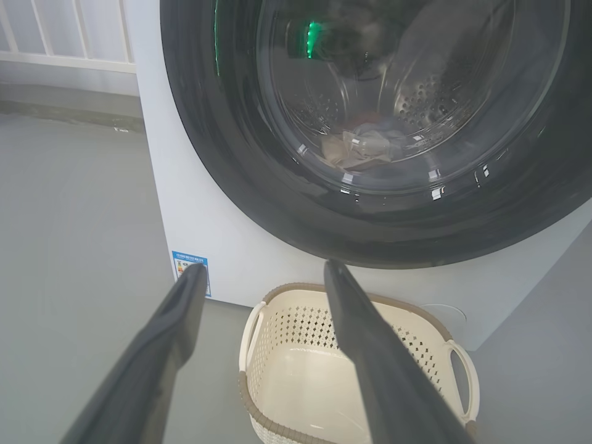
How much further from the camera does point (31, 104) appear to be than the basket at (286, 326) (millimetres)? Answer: 625 millimeters
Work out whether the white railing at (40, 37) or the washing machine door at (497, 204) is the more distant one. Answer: the white railing
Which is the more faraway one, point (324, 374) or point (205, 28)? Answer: point (324, 374)
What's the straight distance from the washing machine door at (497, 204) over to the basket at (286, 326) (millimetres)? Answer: 374 millimeters
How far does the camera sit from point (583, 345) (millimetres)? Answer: 655 millimeters
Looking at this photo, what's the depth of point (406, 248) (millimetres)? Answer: 400 millimeters
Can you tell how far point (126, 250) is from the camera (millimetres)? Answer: 707 millimeters
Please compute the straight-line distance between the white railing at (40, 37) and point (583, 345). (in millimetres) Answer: 2012 millimeters
